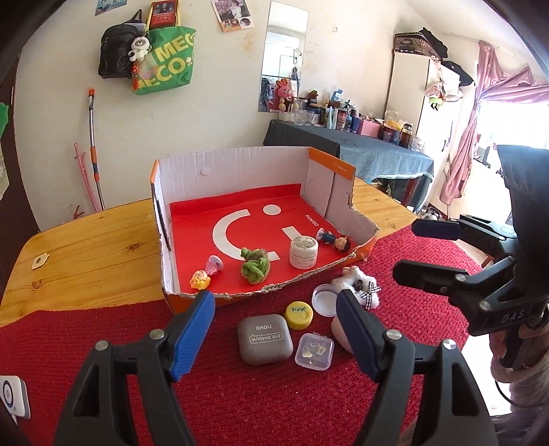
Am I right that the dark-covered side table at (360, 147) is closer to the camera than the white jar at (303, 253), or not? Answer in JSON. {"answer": false}
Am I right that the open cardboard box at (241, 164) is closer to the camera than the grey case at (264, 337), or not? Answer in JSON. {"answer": false}
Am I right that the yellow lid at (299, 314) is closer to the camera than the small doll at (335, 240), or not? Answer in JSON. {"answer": true}
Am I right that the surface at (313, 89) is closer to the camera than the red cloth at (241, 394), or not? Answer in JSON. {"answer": false}
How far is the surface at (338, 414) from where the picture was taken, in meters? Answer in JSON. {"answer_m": 0.129}
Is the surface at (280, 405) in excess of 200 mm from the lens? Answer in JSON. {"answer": false}
